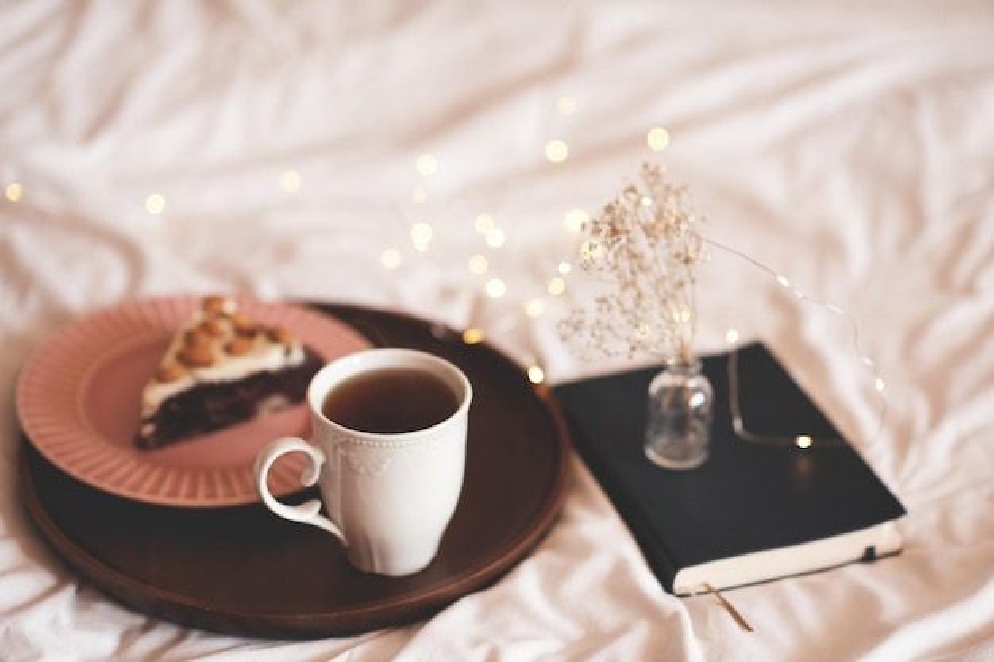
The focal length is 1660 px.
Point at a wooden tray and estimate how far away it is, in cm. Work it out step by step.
Position in the image: (300, 558)
Edge pixels: (86, 577), (567, 462)
Size in the image = sqrt((567 - 86)^2 + (577 - 462)^2) = 495 px
Real size ≈ 25.7 cm
Depth = focal length * real size / size in the image = 1660 * 25.7 / 495 = 86.2 cm
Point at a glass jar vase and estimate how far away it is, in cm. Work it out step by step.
Position in the image: (680, 416)
Edge pixels: (675, 469), (683, 361)
Size in the image = sqrt((683 - 675)^2 + (469 - 361)^2) = 108 px
Real size ≈ 6.1 cm
Depth = focal length * real size / size in the image = 1660 * 6.1 / 108 = 93.8 cm
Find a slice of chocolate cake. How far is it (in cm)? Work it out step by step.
Position in the image: (221, 375)
Edge pixels: (142, 415), (297, 340)
Size in the image = sqrt((297 - 142)^2 + (415 - 340)^2) = 172 px
Real size ≈ 10.0 cm
Depth = focal length * real size / size in the image = 1660 * 10.0 / 172 = 96.5 cm
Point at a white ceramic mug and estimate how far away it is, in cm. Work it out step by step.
Position in the image: (378, 467)
Edge pixels: (364, 570), (397, 348)
Size in the image = sqrt((397 - 364)^2 + (570 - 348)^2) = 224 px
Real size ≈ 11.1 cm
Depth = focal length * real size / size in the image = 1660 * 11.1 / 224 = 82.3 cm
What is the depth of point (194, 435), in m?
0.939
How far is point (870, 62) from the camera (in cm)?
125.2
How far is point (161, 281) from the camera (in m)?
1.102
